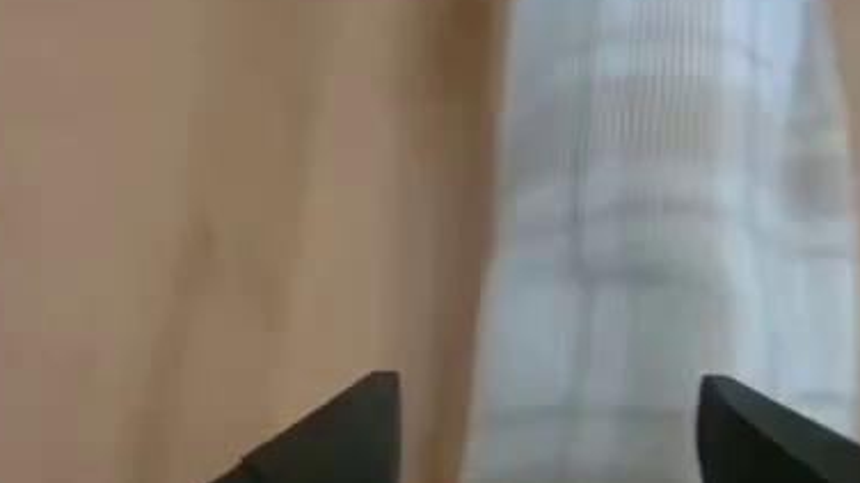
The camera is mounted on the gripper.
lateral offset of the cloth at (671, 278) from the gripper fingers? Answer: Right 0.028 meters
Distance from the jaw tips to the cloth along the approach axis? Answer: 0.045 meters
